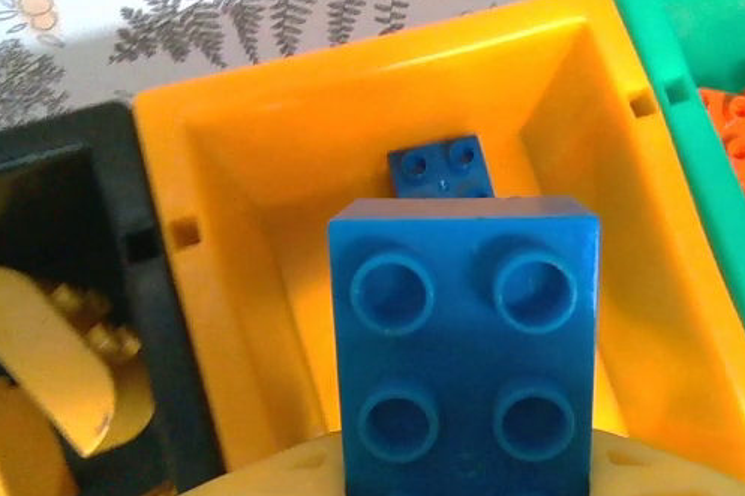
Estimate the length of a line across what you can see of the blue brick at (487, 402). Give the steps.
Physical span ≈ 3.0 cm
Edges: (341, 402), (591, 402)
Apparent span = 591 - 341 = 250 px
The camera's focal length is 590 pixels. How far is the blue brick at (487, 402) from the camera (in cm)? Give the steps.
Distance from the camera = focal length * physical span / apparent span = 590 * 3.0 / 250 = 7.1 cm
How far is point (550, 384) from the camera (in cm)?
6.8
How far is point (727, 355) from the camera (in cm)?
13.6
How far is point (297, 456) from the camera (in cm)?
8.2
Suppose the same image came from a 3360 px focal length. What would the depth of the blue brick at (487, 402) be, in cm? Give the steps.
Distance from the camera = focal length * physical span / apparent span = 3360 * 3.0 / 250 = 40.3 cm
